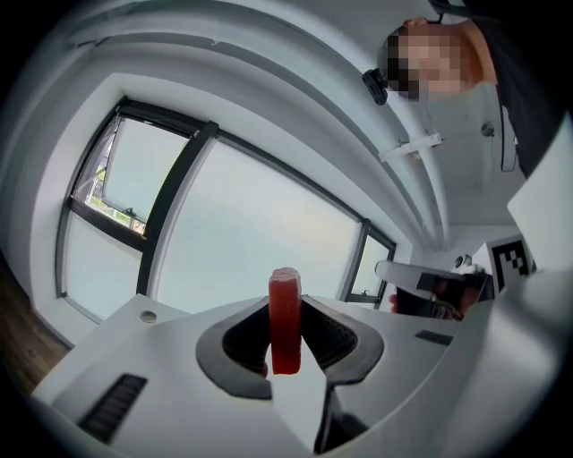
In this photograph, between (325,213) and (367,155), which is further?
(325,213)

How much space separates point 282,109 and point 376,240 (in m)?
1.605

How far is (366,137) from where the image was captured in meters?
0.703

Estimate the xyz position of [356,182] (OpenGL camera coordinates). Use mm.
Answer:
(499, 340, -871)

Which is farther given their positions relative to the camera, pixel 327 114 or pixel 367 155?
pixel 367 155

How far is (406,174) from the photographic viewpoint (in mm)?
766

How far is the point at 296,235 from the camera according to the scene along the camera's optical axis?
1.071 metres

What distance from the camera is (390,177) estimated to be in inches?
36.01

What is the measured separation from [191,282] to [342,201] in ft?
4.459

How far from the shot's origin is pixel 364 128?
613 millimetres

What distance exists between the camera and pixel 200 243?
0.782m

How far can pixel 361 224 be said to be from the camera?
1.355 m

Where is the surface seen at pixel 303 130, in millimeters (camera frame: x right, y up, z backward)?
(101, 582, -682)

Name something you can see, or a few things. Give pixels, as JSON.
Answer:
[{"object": "meat", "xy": [285, 323]}]

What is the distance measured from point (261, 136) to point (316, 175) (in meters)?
0.472

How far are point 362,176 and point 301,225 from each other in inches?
23.94

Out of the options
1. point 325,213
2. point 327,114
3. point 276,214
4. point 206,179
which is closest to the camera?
point 327,114

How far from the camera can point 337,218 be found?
1.252m
